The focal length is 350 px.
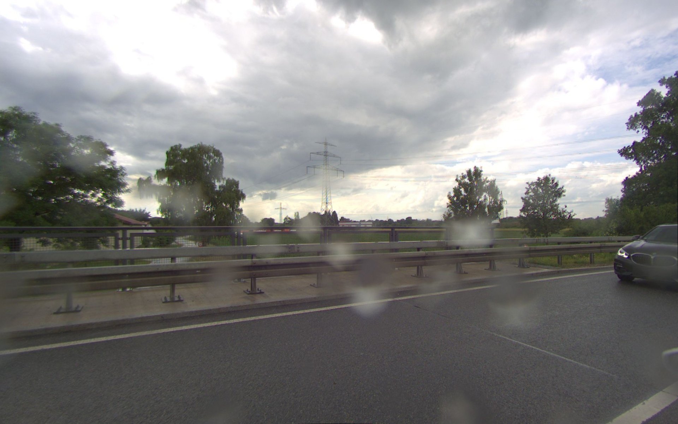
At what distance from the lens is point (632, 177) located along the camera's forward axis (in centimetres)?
6153

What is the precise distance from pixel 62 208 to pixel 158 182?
25734 mm

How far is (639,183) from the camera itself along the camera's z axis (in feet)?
199

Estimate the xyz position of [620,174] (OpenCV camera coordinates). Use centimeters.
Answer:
(5068, -697, 6307)

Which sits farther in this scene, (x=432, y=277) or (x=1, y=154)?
(x=1, y=154)

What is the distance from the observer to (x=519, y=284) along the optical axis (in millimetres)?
7503

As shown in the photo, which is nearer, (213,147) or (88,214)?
(88,214)

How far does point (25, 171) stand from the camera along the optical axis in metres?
19.1

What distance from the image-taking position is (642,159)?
232 ft

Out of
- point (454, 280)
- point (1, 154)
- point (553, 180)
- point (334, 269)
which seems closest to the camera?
point (334, 269)

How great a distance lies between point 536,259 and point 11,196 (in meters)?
22.7

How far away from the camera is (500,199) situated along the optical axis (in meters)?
39.0

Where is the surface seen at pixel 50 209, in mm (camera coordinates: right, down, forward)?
(-15402, -246, 18404)

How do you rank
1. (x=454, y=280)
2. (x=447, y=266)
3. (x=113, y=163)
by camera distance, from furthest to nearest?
(x=113, y=163)
(x=447, y=266)
(x=454, y=280)

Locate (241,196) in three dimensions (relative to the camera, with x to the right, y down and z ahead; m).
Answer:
(-14.05, -2.40, 48.63)

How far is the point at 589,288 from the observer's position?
738 cm

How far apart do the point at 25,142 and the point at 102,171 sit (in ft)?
12.9

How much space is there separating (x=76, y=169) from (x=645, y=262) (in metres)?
24.6

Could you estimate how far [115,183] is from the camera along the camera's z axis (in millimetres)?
21933

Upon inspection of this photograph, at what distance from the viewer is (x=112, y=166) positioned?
2166cm

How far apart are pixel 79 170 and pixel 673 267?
81.9 feet

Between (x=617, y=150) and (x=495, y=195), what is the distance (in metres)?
55.8

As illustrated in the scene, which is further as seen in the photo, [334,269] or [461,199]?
[461,199]
